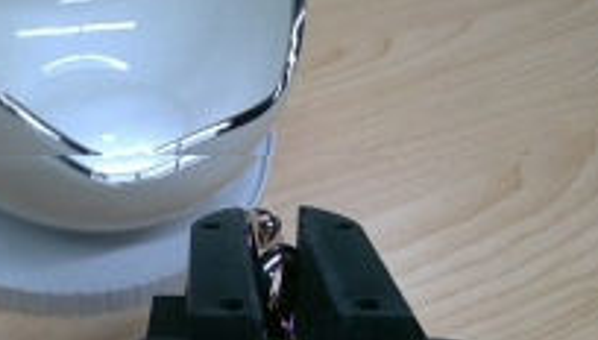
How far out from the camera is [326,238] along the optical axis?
9.8cm

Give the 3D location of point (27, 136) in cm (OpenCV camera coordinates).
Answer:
(-6.9, -0.9, 15.6)

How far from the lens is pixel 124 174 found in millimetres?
171

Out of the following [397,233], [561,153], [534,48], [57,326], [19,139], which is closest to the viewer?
[19,139]

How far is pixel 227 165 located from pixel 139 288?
57 millimetres

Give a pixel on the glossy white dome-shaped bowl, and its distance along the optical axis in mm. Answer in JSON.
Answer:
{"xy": [89, 51], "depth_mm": 251}

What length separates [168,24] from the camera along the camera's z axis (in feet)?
0.845

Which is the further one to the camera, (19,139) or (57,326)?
(57,326)

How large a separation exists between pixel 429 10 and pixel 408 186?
147 mm

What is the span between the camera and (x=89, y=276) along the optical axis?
0.208 metres

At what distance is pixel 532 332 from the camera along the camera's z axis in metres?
0.266

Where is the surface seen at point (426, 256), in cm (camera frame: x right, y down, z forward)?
(5.2, 3.7, 27.6)

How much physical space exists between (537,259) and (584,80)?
0.147m

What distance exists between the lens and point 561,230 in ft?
1.014

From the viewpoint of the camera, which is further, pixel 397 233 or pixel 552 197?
pixel 552 197

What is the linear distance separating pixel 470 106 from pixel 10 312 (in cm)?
25.0

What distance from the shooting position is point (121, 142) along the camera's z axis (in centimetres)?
22.0

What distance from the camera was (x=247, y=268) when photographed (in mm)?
91
